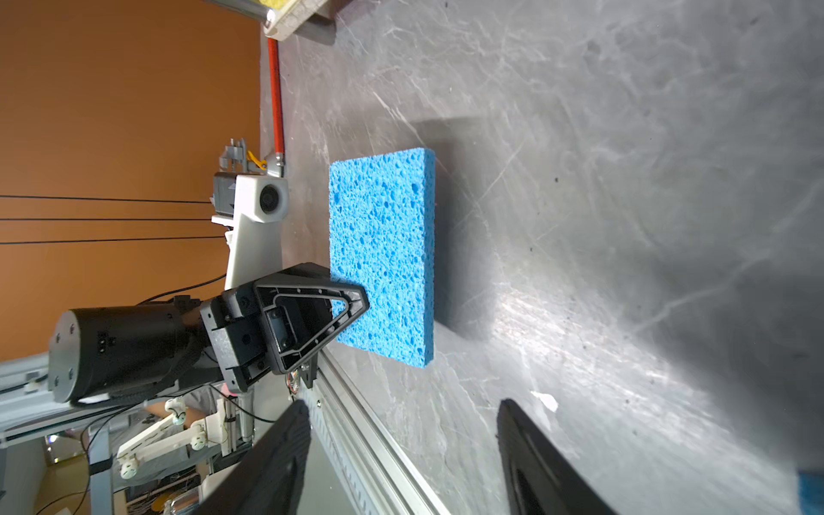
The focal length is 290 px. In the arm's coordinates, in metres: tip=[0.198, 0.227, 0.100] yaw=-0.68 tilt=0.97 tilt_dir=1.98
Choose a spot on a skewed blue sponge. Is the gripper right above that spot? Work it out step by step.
Skewed blue sponge: at (382, 188)
Where the gripper would land: (544, 348)
Offset right in the image ~ -0.082 m
Offset up in the image ~ 0.082 m
Image right, in the arm's axes = (cos(yaw), sin(yaw)) = (cos(-0.68), sin(-0.68)) = (0.778, -0.629)
Image up, in the arm's axes = (-sin(yaw), cos(yaw)) = (0.629, 0.778)
Move = offset right * image right + offset up * image up = -0.082 * (0.778, -0.629) + 0.082 * (0.629, 0.778) = (-0.012, 0.115) m
Goal = tip + move = (0.198, 0.227) + (-0.012, 0.115) = (0.186, 0.342) m
Length of the move = sqrt((-0.012)**2 + 0.115**2) = 0.116 m
Lined up (within 0.02 m)? 0.116 >= 0.02, so no
